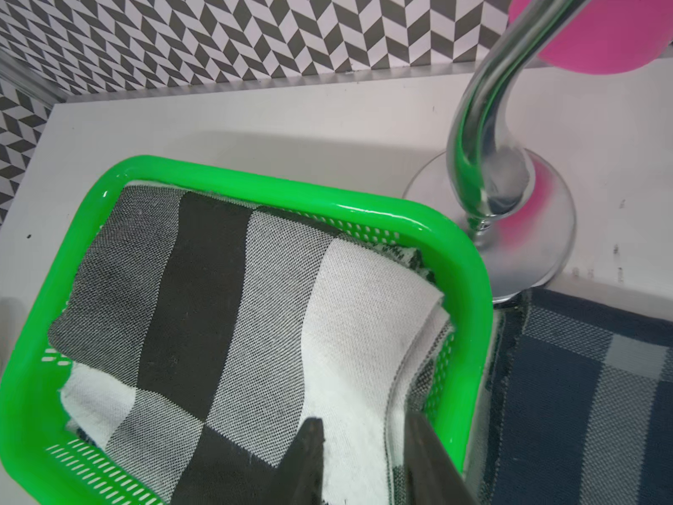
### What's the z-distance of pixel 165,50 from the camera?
around 0.38 meters

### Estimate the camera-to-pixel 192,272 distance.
around 0.23 meters

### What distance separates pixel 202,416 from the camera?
around 0.21 meters

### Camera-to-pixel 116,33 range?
around 0.37 meters

